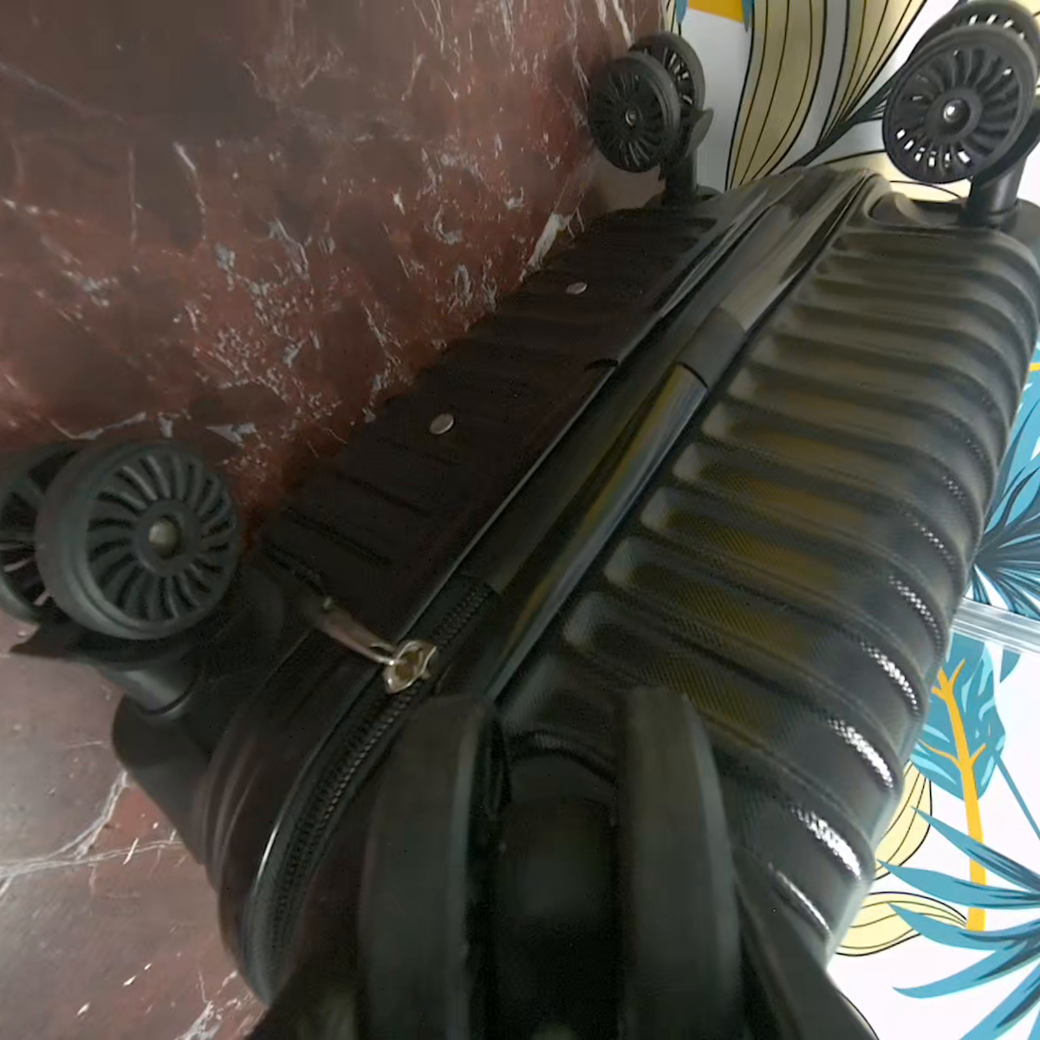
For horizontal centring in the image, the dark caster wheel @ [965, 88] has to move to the left.
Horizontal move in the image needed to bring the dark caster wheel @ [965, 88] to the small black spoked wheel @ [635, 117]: left.
